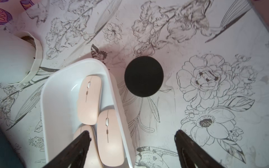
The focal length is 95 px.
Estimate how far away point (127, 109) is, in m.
0.223
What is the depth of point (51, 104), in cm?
21.0
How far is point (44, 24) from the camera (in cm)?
32.3
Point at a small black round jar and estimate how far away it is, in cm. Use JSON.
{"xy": [143, 76], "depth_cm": 16.4}
